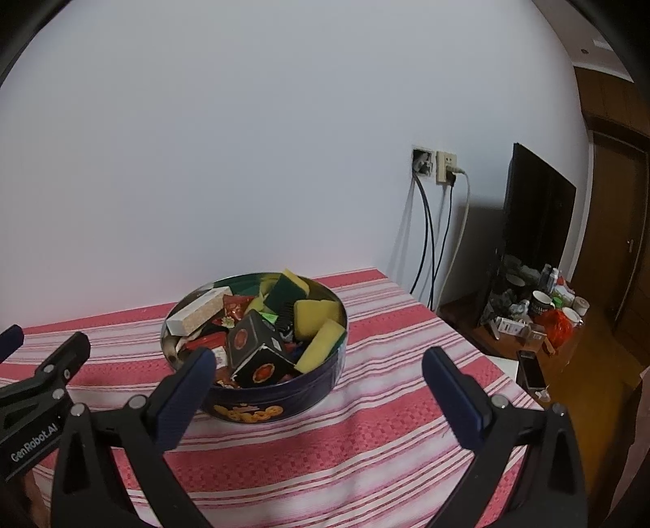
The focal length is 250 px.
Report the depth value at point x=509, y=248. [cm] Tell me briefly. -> Looks like 55.1 centimeters.
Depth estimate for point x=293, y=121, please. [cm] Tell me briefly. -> Close to 41.9 centimeters.
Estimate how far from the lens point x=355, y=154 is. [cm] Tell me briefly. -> 49.5 centimeters, roughly.
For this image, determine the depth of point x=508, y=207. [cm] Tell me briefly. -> Its depth is about 49.2 centimeters.
